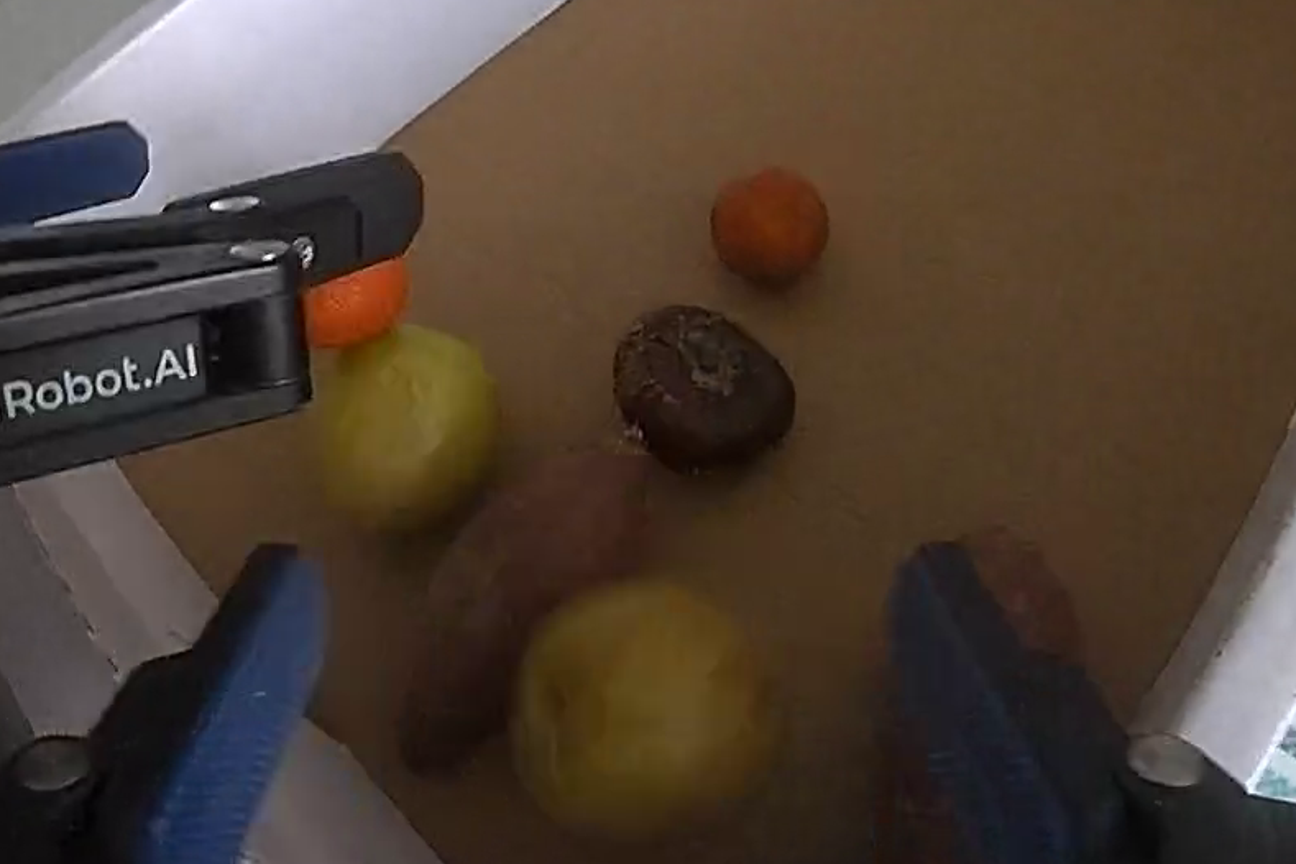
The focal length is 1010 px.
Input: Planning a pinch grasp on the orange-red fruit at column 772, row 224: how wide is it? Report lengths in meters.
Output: 0.031
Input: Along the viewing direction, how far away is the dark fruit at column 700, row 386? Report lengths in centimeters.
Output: 23.1
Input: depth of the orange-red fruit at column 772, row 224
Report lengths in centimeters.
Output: 25.5
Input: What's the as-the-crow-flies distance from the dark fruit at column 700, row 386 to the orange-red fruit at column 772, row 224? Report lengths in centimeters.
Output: 5.1
